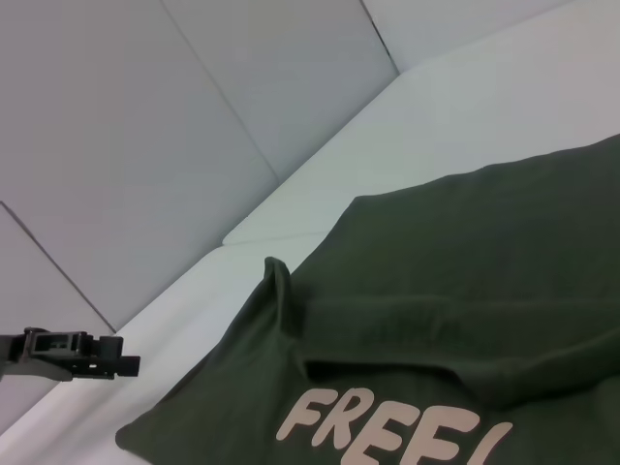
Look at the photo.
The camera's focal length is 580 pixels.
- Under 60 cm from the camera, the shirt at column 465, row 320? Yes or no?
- yes
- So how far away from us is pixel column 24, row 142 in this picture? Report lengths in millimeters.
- 803 mm
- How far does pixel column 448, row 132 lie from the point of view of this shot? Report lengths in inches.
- 31.0 in
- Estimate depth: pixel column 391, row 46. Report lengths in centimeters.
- 123.0 cm
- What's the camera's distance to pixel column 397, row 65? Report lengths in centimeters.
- 125.8 cm
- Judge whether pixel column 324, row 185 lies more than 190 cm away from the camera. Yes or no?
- no
